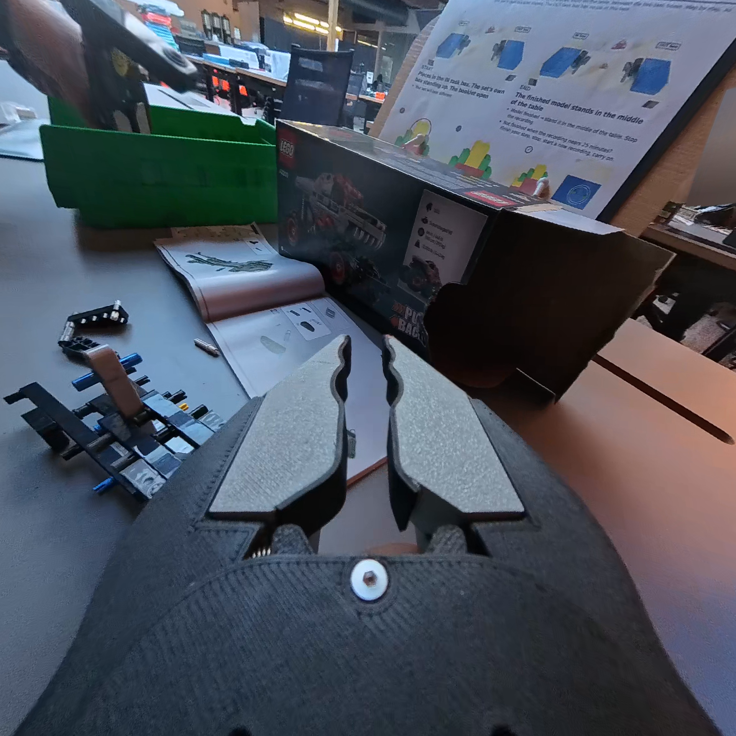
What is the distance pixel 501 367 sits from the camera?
286mm

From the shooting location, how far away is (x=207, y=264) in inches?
12.81

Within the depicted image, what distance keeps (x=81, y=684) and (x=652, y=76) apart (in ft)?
1.480

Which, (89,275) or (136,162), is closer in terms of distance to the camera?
(89,275)

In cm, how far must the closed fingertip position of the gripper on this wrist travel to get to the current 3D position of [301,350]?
13.6

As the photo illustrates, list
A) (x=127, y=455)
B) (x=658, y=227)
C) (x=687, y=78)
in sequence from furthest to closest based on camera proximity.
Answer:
(x=658, y=227)
(x=687, y=78)
(x=127, y=455)

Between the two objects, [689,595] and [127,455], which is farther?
[689,595]

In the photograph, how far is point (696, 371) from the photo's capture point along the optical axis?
1.226 ft

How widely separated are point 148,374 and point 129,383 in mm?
115

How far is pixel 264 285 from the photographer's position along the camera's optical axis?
0.302 m

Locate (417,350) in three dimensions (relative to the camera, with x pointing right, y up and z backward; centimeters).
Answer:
(4.5, 1.6, -28.4)

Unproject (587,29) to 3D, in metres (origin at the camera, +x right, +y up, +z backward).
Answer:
(0.201, 0.311, -0.284)

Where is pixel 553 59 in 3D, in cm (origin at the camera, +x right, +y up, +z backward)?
(17.8, 29.6, -29.6)

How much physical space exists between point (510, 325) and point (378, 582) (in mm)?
252

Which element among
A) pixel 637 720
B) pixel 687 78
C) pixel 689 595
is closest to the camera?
pixel 637 720

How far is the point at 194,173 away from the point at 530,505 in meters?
0.479

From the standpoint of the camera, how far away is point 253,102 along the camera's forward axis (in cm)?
393.6

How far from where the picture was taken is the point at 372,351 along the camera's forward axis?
0.291 metres

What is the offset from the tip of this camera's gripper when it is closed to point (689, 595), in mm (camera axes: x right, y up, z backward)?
(189, -147, -28)

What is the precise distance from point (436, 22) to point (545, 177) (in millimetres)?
250

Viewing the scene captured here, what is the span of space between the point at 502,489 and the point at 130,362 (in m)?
0.187

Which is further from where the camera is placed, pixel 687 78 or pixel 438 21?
pixel 438 21

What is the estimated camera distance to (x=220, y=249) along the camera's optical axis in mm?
382

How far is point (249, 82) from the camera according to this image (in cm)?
359.3

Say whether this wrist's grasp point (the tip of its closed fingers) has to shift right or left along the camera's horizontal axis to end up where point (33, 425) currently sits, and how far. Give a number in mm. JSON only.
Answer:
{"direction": "left", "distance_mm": 177}

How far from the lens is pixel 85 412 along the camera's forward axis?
7.04 inches

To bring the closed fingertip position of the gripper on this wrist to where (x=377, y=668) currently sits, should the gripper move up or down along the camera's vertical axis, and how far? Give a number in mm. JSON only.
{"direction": "down", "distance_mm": 54}
